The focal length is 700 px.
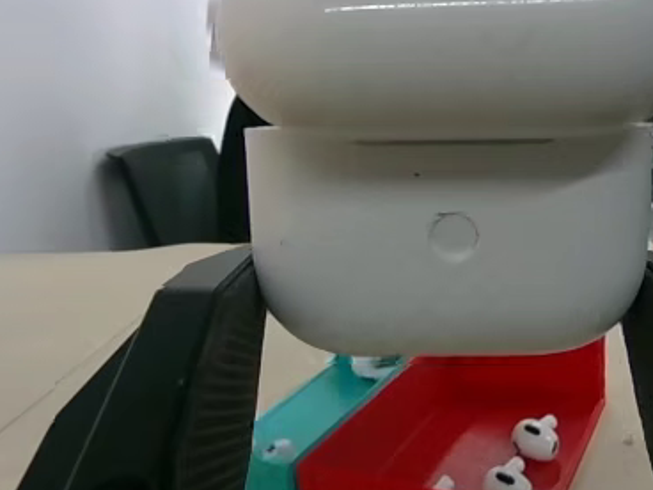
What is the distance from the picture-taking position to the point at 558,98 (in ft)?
0.233

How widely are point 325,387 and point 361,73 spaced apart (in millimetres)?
298

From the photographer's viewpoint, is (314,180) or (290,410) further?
(290,410)

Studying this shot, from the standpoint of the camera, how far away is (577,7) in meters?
0.067

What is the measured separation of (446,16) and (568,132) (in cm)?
1.9

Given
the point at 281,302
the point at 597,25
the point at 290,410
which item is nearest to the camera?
the point at 597,25

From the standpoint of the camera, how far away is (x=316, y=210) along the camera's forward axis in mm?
86

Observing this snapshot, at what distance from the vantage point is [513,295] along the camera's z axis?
84 millimetres

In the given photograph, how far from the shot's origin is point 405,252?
0.280ft

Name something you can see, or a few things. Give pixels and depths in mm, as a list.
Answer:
- white case (448, 128): 76 mm

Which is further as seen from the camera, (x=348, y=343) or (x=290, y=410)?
(x=290, y=410)

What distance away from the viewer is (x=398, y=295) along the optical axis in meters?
0.088

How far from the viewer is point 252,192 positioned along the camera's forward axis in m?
0.093

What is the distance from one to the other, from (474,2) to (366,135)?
19mm

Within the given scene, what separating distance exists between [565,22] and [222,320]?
4.8 cm

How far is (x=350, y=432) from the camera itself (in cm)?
29.4

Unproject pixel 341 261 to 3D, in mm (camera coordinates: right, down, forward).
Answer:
(2, 2, 87)

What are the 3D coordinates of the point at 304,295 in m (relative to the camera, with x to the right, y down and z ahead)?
(-0.003, 0.006, 0.090)
